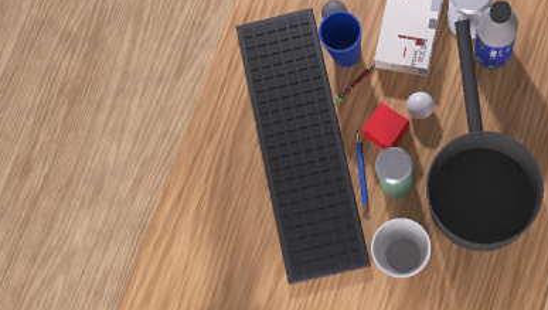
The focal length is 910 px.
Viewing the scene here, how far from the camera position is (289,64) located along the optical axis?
4.854 ft

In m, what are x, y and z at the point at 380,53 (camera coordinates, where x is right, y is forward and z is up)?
(0.168, 1.434, 0.161)

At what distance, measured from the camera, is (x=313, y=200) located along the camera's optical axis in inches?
56.25

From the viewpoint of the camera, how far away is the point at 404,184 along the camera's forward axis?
1326 mm

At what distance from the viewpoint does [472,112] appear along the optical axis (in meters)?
1.328

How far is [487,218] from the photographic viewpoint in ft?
4.546

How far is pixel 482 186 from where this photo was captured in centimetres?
139.8

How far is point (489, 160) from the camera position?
140.4cm

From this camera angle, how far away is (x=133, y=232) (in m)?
2.430

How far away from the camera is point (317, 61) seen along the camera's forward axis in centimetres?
147.2

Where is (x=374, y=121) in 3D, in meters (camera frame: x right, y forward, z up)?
(0.155, 1.399, 0.052)
